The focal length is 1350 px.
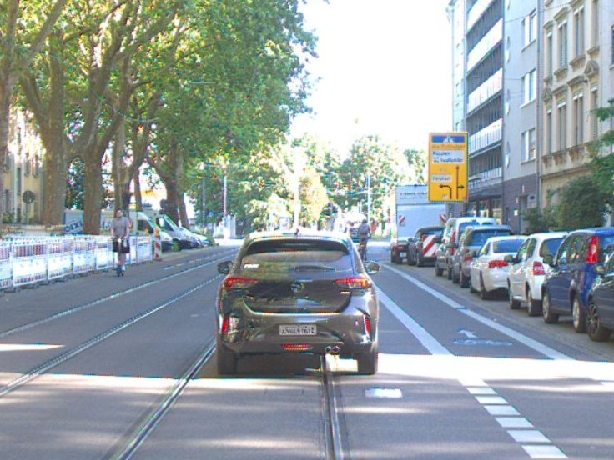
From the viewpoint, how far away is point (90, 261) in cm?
4370

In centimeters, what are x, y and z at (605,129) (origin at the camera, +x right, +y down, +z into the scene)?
(1101, -354, 4936)

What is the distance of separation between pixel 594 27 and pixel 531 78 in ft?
48.4

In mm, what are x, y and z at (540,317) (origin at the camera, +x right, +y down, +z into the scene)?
(4131, 1474, 23750)

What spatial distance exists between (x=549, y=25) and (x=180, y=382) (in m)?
50.4

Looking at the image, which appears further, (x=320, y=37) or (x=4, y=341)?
(x=320, y=37)

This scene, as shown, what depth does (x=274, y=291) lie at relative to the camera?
13246mm

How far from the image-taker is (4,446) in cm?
928

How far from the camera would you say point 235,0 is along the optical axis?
56541 millimetres

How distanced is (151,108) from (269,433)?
67.2 m

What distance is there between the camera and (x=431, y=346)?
17225mm

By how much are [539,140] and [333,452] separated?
182 ft

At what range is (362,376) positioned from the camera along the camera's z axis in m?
13.6

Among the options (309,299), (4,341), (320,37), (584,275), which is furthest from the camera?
(320,37)

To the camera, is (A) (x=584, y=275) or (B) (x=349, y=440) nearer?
(B) (x=349, y=440)

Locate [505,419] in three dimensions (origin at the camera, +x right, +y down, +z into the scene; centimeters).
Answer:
(156, 143, 1057)

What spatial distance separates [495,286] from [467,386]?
674 inches

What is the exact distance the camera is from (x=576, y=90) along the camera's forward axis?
54739 mm

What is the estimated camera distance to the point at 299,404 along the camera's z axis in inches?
455

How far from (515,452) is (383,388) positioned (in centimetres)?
376

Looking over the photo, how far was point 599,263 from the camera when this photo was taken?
18.2m

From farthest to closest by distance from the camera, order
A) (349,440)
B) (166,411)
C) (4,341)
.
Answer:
(4,341) → (166,411) → (349,440)

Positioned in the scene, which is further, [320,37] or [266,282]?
[320,37]
